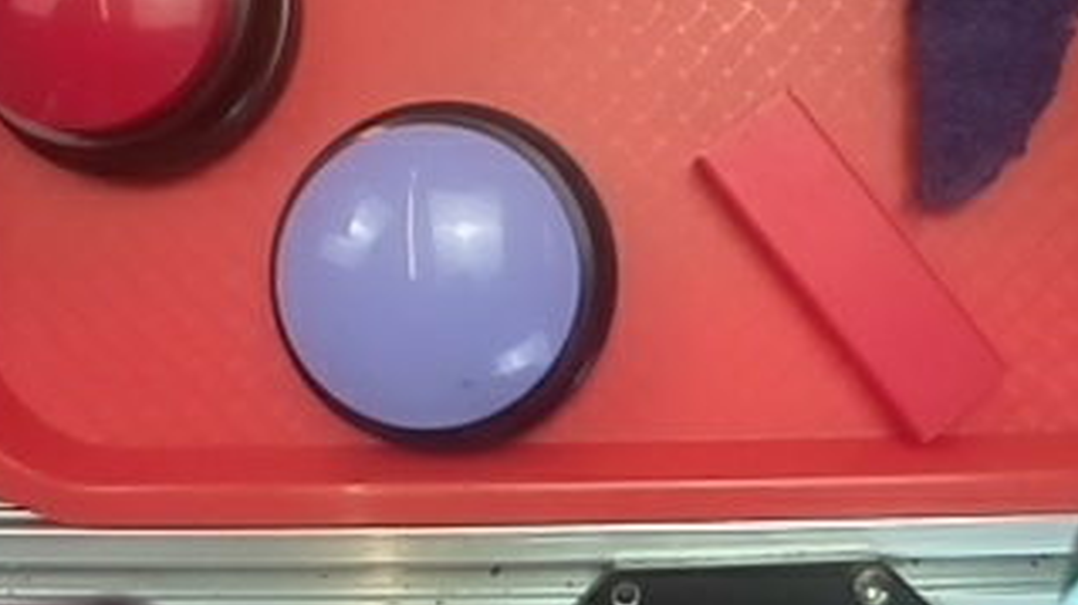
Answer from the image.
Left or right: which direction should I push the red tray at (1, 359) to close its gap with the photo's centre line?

right

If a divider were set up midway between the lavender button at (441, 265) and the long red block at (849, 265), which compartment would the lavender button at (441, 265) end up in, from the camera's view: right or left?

left

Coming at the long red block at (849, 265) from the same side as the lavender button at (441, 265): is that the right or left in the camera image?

left

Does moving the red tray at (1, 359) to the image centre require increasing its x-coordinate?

yes

